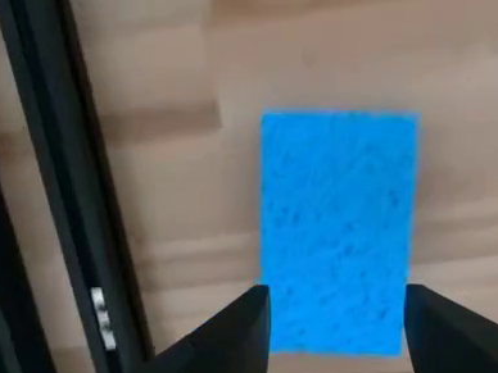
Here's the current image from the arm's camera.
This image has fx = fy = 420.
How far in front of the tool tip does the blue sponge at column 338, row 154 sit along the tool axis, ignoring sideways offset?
Around 0.071 metres to go.
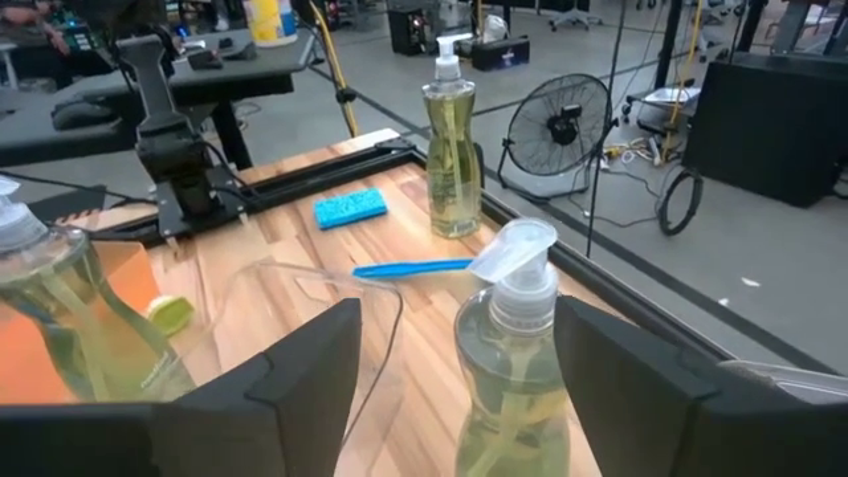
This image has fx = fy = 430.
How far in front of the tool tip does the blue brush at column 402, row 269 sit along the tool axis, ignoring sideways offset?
Around 0.378 metres to go.
